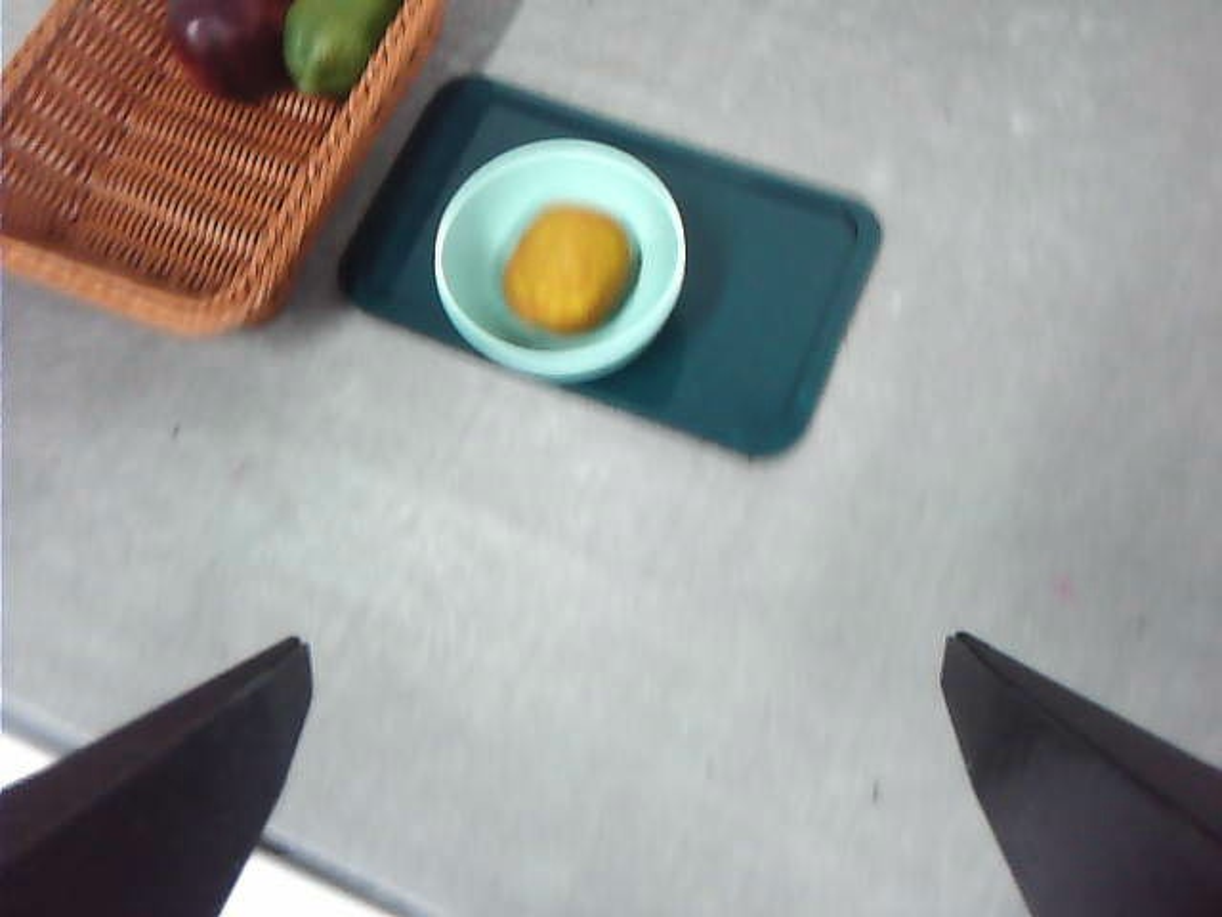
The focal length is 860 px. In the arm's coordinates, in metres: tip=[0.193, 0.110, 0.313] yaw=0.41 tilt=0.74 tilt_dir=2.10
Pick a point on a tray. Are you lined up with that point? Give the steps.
Tray: at (736, 367)
Going straight down, the gripper lands at: (689, 746)
Gap right in the picture ≈ 0.029 m
Gap up in the picture ≈ 0.186 m
Picture right, in the arm's axes = (cos(yaw), sin(yaw)) = (cos(0.41), sin(0.41)) = (0.917, 0.399)
Picture up, in the arm's axes = (-sin(yaw), cos(yaw)) = (-0.399, 0.917)
Move = gap right * picture right + gap up * picture up = 0.029 * (0.917, 0.399) + 0.186 * (-0.399, 0.917) = (-0.048, 0.182) m
New position = tip + move = (0.193, 0.110) + (-0.048, 0.182) = (0.145, 0.292) m
Length of the move = sqrt((-0.048)^2 + 0.182^2) = 0.188 m
Lined up (within 0.02 m)? 0.188 >= 0.02, so no
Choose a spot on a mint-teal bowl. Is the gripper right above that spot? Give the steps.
Mint-teal bowl: at (489, 211)
Going straight down, the gripper lands at: (689, 746)
Gap right in the picture ≈ -0.094 m
Gap up in the picture ≈ 0.251 m
Picture right, in the arm's axes = (cos(yaw), sin(yaw)) = (cos(0.41), sin(0.41)) = (0.917, 0.399)
Picture up, in the arm's axes = (-sin(yaw), cos(yaw)) = (-0.399, 0.917)
Move = gap right * picture right + gap up * picture up = -0.094 * (0.917, 0.399) + 0.251 * (-0.399, 0.917) = (-0.186, 0.193) m
New position = tip + move = (0.193, 0.110) + (-0.186, 0.193) = (0.007, 0.303) m
Length of the move = sqrt((-0.186)^2 + 0.193^2) = 0.268 m
Lined up (within 0.02 m)? 0.268 >= 0.02, so no
